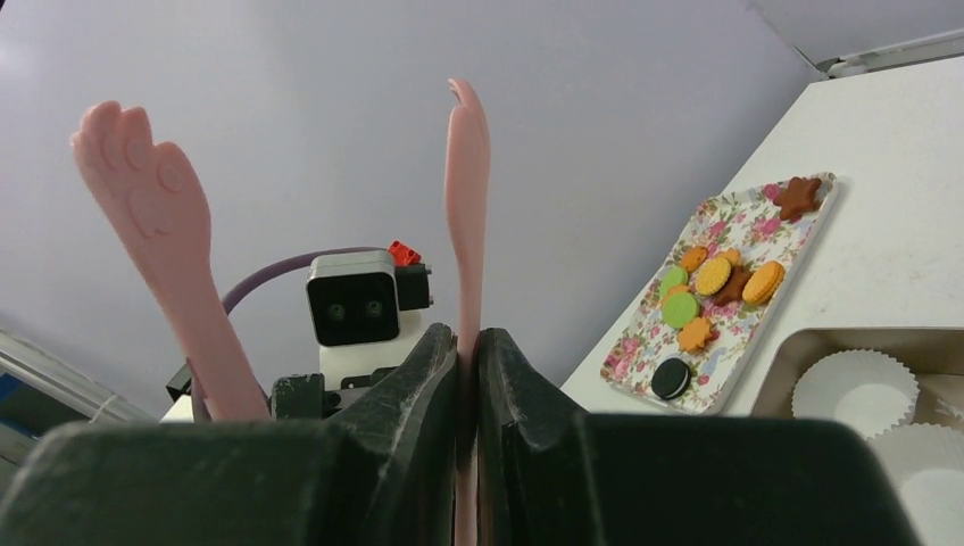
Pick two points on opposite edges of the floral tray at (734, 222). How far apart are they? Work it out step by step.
True size: about 29.7 cm
Edges: (652, 403), (777, 184)
Apparent size = sqrt((777 - 652)^2 + (403 - 184)^2) = 252 px
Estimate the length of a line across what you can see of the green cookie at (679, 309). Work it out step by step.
True size: about 4.6 cm
Edges: (664, 321), (695, 298)
Apparent size = sqrt((695 - 664)^2 + (321 - 298)^2) = 39 px
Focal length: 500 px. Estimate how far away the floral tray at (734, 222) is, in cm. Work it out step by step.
Depth = focal length * true size / apparent size = 500 * 29.7 / 252 = 58.9 cm
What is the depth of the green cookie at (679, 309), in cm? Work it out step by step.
Depth = focal length * true size / apparent size = 500 * 4.6 / 39 = 59.0 cm
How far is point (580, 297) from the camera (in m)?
0.772
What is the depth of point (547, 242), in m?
0.747
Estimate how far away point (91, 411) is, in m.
0.689
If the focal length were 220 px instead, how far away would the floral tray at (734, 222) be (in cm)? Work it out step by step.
Depth = focal length * true size / apparent size = 220 * 29.7 / 252 = 25.9 cm
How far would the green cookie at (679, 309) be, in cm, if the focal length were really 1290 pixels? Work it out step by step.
Depth = focal length * true size / apparent size = 1290 * 4.6 / 39 = 152.2 cm
